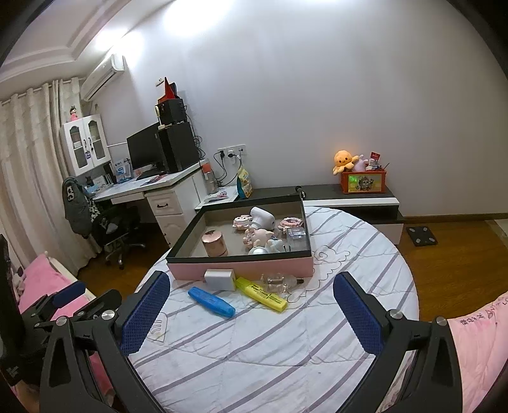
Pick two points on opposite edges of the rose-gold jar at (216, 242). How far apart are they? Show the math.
Actual size: about 4.4 cm
Edges: (204, 247), (224, 240)
Size in pixels = sqrt((224 - 204)^2 + (247 - 240)^2) = 21 px
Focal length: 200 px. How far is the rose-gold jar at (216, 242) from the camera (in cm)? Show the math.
Depth = focal length * actual size / size in pixels = 200 * 4.4 / 21 = 41.9 cm
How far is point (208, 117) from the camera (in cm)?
144.9
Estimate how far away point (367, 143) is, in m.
1.195
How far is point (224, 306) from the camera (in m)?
0.284
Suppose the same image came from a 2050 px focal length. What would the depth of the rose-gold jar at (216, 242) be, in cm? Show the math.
Depth = focal length * actual size / size in pixels = 2050 * 4.4 / 21 = 429.5 cm
